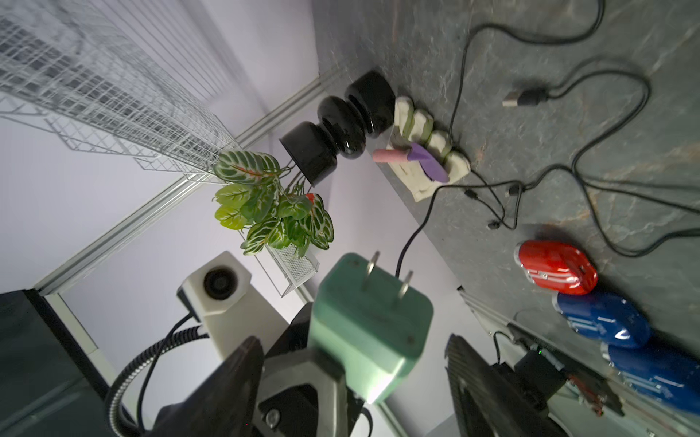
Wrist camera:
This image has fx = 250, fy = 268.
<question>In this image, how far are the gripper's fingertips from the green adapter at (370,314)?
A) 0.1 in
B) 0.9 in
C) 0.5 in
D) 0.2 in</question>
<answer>B) 0.9 in</answer>
